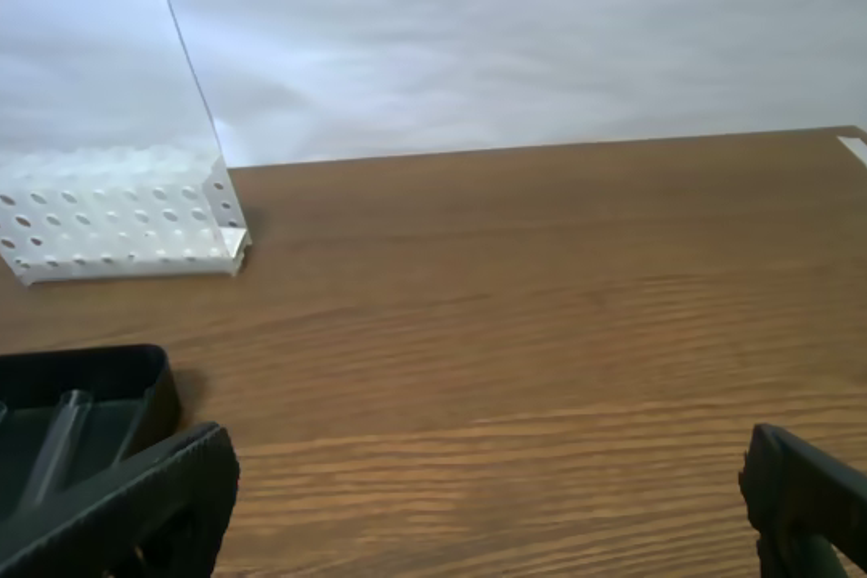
From the end effector fingertips to the white rack at <92, 214> it is 441 millimetres.
Along the gripper's pointing direction, the black tray at <31, 398> lies ahead of the fingertips by 148 millimetres.
The black tray at <31, 398> lies to the gripper's left.
